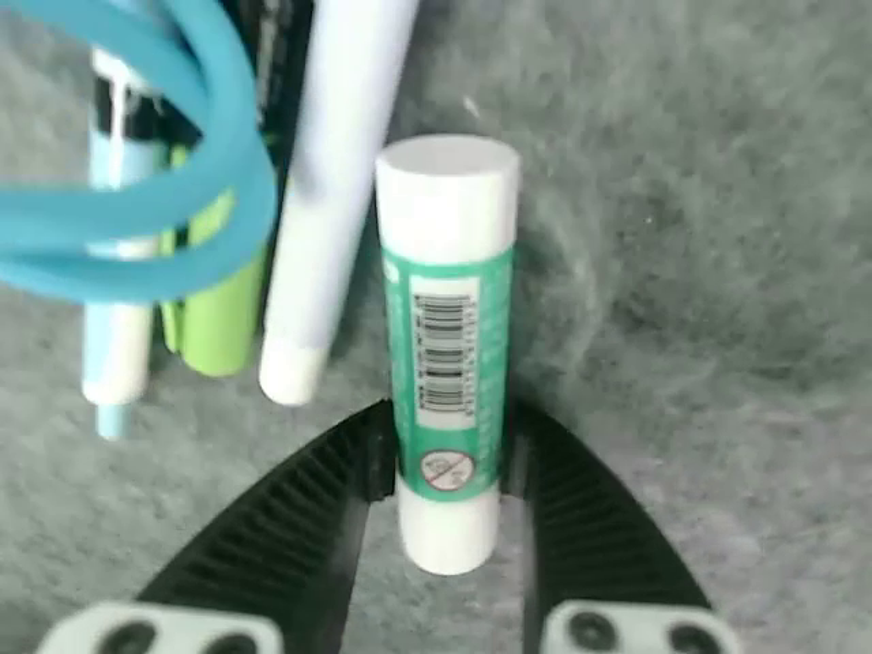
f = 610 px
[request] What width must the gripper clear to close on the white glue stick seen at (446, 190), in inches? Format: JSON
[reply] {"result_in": 0.7}
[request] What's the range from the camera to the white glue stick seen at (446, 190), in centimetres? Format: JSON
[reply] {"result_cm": 8.0}
